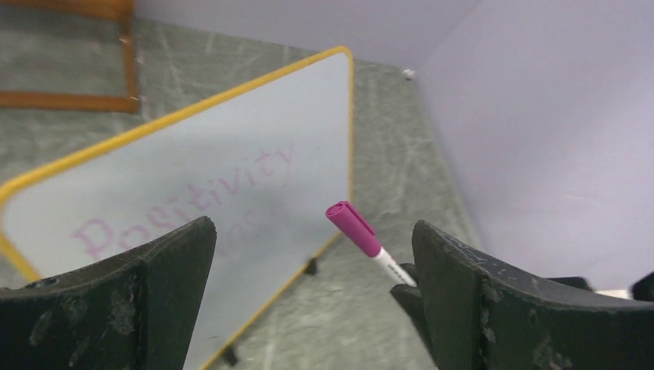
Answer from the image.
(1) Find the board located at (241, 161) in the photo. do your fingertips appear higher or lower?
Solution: lower
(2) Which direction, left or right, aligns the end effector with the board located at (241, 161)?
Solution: left
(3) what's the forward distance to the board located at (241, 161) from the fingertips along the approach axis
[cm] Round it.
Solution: 13 cm
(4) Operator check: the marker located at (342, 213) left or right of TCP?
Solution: right
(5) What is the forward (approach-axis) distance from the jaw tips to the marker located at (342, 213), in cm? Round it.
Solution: 2 cm
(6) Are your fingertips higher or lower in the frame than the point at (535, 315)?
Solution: higher
